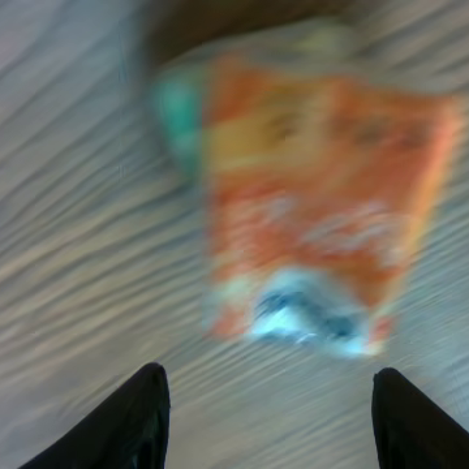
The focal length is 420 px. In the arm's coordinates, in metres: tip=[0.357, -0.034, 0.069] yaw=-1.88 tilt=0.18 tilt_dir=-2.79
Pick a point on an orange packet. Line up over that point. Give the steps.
Orange packet: pixel (330, 145)
Going straight down, the gripper lands at: (272, 319)
Offset right in the picture ≈ 0.013 m
Offset up in the picture ≈ 0.048 m
Picture right, in the arm's axes = (cos(yaw), sin(yaw)) = (cos(-1.88), sin(-1.88)) = (-0.304, -0.953)
Picture up, in the arm's axes = (-sin(yaw), cos(yaw)) = (0.953, -0.304)
Move = offset right × picture right + offset up × picture up = 0.013 × (-0.304, -0.953) + 0.048 × (0.953, -0.304) = (0.042, -0.027) m
Target = tip + move = (0.357, -0.034) + (0.042, -0.027) = (0.399, -0.061) m
Distance to move = √(0.042² + (-0.027)²) = 0.050 m
Lined up already (within 0.02 m)? 0.050 ≥ 0.02, so no
